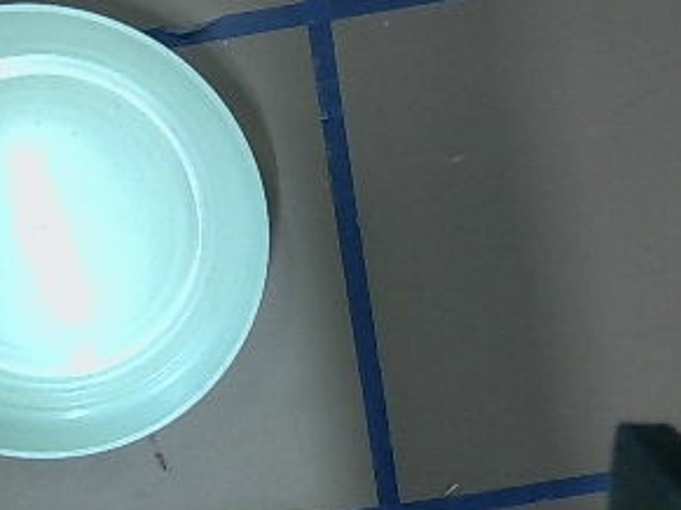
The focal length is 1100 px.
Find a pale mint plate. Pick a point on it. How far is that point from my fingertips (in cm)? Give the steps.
Where the fingertips would meet: pixel (279, 446), depth ≈ 15.9 cm
Pale mint plate: pixel (38, 242), depth ≈ 47.8 cm
Ahead = object depth - fingertip depth = 47.8 - 15.9 = 31.9 cm
Right of the fingertips ≈ -8.2 cm
Down from the fingertips ≈ -1.2 cm
Straight-line distance = √(ahead² + right² + down²) = √(31.9² + (-8.2)² + (-1.2)²) = 33.0 cm
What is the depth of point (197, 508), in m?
0.512
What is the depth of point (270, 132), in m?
0.472
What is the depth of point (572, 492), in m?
0.508
